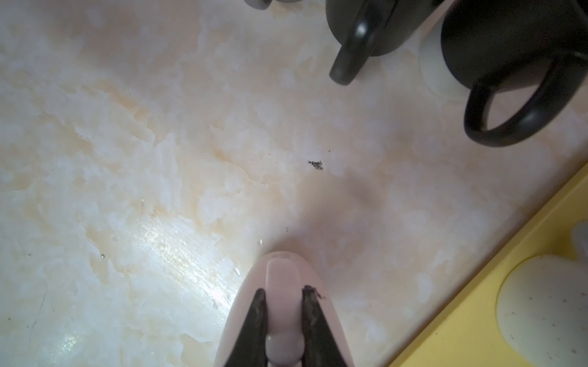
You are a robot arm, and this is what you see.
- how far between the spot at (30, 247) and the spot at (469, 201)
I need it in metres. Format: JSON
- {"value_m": 0.392}
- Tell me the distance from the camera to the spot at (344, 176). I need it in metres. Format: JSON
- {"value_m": 0.192}
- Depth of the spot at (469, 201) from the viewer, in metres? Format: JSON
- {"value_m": 0.198}
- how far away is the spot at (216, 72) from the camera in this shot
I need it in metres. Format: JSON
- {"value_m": 0.181}
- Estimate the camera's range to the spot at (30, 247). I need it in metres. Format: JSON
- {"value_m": 0.184}
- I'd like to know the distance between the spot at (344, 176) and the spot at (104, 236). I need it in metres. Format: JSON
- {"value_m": 0.219}
